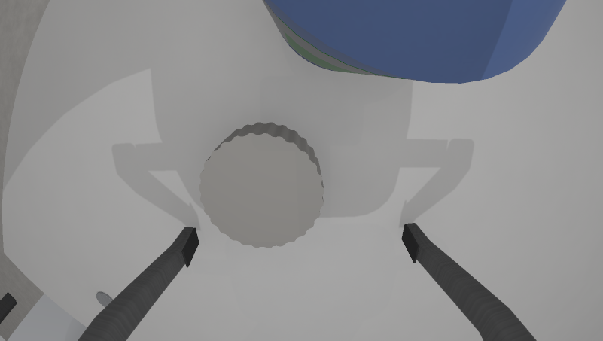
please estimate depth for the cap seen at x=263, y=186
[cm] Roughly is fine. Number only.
11
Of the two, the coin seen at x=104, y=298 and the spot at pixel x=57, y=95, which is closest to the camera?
spot at pixel x=57, y=95
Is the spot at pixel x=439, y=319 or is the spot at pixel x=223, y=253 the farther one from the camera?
spot at pixel x=439, y=319
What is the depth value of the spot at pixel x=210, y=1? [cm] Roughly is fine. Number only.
11
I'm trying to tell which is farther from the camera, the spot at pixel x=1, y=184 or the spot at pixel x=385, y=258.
spot at pixel x=1, y=184
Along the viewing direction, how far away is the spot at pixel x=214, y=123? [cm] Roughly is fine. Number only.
13
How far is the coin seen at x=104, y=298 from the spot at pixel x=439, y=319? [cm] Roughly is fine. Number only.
26
